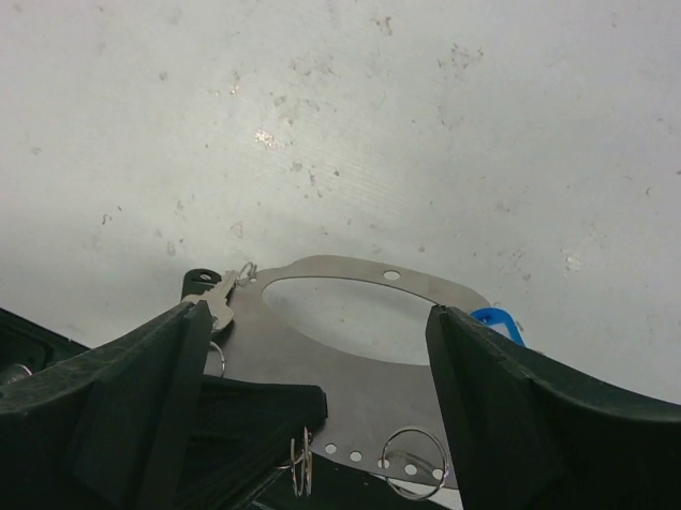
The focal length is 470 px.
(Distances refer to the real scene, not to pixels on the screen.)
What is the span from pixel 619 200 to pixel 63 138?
0.467 m

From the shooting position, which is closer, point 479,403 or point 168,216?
point 479,403

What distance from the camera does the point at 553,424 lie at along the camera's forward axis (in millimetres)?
71

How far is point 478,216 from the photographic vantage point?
0.388 meters

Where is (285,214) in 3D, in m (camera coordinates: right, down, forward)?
(-0.046, -0.034, 0.387)

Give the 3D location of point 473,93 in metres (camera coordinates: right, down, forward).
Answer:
(0.109, -0.132, 0.383)

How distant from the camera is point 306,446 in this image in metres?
0.170

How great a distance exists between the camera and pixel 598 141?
15.17 inches

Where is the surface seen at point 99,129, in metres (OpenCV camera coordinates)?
(-0.203, -0.106, 0.383)

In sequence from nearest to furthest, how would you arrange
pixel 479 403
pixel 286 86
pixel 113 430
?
1. pixel 113 430
2. pixel 479 403
3. pixel 286 86

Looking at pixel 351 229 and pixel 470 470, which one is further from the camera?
pixel 351 229

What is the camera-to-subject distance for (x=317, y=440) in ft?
0.570

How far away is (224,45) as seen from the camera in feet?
1.246

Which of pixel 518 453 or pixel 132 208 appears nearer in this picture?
pixel 518 453

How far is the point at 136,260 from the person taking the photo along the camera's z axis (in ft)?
1.276

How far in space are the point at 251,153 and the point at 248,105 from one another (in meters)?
0.040

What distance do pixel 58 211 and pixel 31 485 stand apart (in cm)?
38.8

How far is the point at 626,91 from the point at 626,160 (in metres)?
0.056

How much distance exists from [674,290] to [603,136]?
0.464ft

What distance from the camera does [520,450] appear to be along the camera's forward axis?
0.269 ft

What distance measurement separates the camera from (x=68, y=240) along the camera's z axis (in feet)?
1.272

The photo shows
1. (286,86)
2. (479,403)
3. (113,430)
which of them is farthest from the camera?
(286,86)

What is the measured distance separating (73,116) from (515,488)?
0.424 metres
